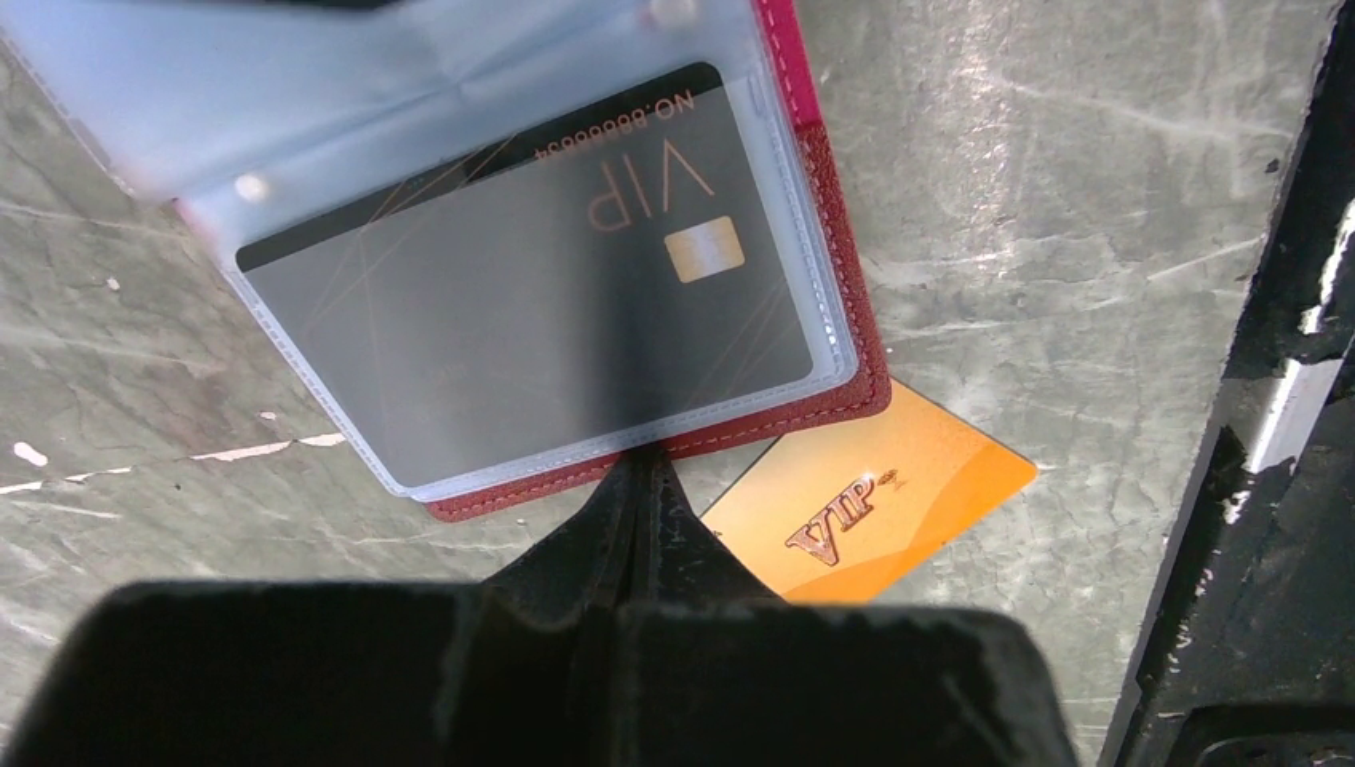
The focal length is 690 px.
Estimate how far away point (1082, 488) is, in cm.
15.5
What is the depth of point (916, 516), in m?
0.160
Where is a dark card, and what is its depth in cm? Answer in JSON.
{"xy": [534, 302], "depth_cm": 11.4}
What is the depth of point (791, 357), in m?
0.118
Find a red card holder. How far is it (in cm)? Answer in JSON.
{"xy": [858, 398], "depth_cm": 13.3}
